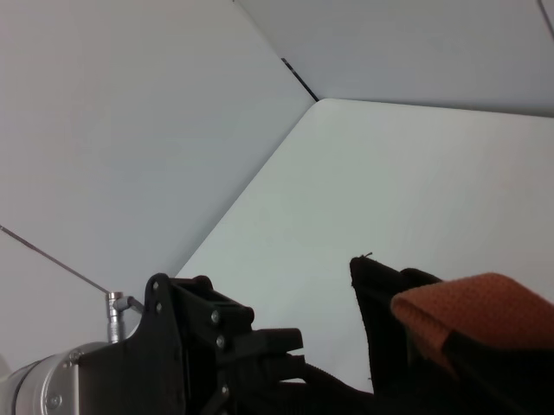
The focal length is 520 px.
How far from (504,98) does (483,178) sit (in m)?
0.085

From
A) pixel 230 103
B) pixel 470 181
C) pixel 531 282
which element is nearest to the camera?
pixel 531 282

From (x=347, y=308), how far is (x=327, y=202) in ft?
0.506

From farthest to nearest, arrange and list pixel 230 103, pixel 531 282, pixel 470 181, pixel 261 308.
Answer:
pixel 230 103 > pixel 261 308 > pixel 470 181 > pixel 531 282

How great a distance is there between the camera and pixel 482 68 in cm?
48.9

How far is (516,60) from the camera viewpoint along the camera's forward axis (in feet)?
1.483

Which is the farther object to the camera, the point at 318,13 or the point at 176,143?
the point at 176,143

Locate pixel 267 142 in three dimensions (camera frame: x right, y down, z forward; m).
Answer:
(-0.022, -0.097, 0.761)

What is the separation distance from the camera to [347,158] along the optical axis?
64.7cm

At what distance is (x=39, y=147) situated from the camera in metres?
0.595

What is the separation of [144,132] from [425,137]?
0.339 metres

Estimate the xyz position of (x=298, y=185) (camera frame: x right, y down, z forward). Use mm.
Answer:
(20, -31, 681)

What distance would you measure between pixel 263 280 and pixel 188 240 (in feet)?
0.558

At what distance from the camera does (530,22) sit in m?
0.405

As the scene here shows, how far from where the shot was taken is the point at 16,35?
55.2 centimetres

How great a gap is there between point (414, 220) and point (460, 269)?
0.081 m

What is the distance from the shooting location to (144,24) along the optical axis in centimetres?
61.8

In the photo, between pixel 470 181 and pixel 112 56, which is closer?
pixel 470 181

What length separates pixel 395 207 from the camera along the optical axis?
0.541m

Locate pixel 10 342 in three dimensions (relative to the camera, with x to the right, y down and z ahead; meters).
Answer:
(-0.330, 0.163, 0.643)

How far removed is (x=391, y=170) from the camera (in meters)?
0.580

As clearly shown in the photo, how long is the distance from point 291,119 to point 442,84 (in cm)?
27.1
